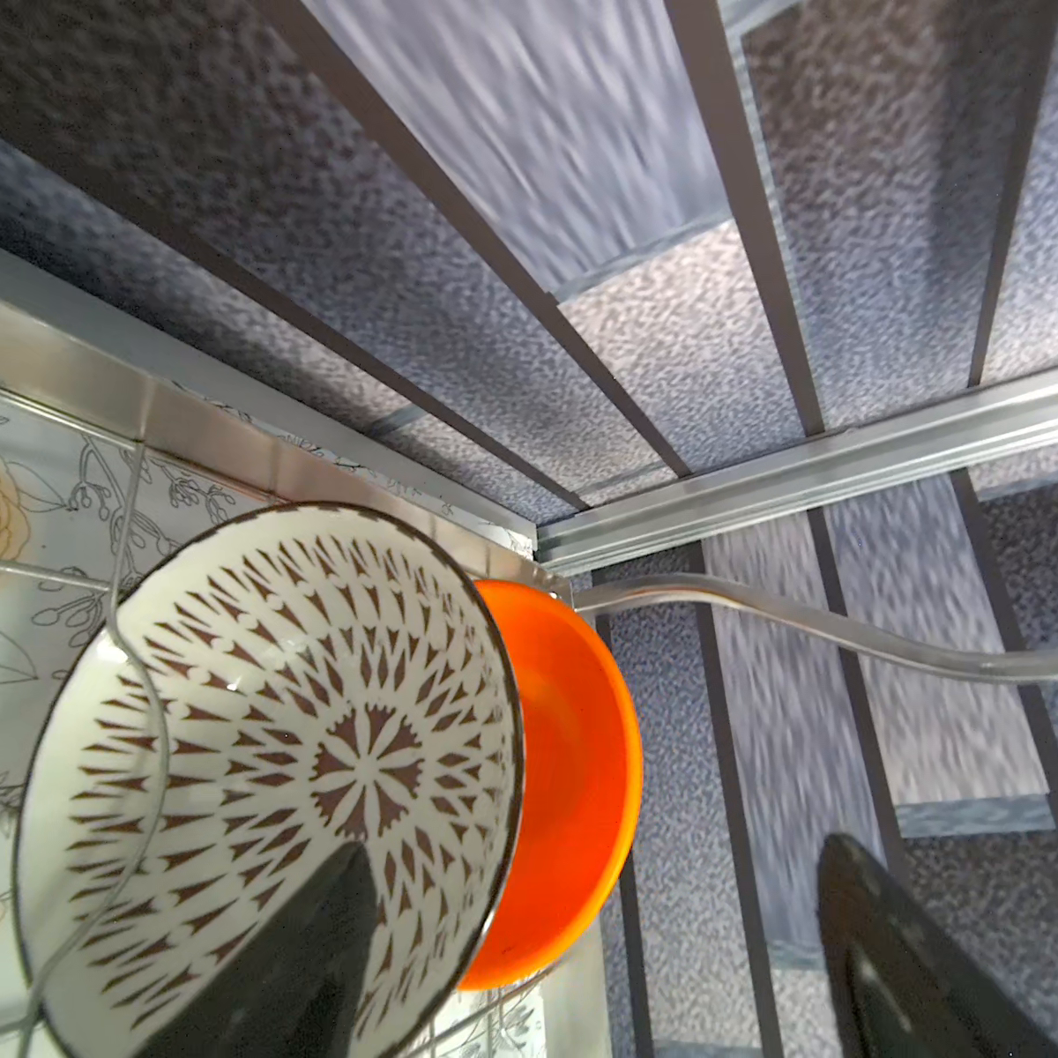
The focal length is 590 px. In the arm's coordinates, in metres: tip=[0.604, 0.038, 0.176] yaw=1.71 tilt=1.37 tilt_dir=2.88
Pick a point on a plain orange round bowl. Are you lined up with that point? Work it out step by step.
Plain orange round bowl: pixel (580, 809)
Spot straight below the gripper: (173, 913)
Error right in the image ≈ 0.074 m
Error up in the image ≈ 0.031 m
Image right, in the arm's axes = (cos(yaw), sin(yaw)) = (cos(1.71), sin(1.71)) = (-0.139, 0.990)
Image up, in the arm's axes = (-sin(yaw), cos(yaw)) = (-0.990, -0.139)
Move = error right × image right + error up × image up = 0.074 × (-0.139, 0.990) + 0.031 × (-0.990, -0.139) = (-0.041, 0.069) m
Goal = tip + move = (0.604, 0.038) + (-0.041, 0.069) = (0.563, 0.107) m
Distance to move = √((-0.041)² + 0.069²) = 0.080 m
Lined up (within 0.02 m)? 0.080 ≥ 0.02, so no
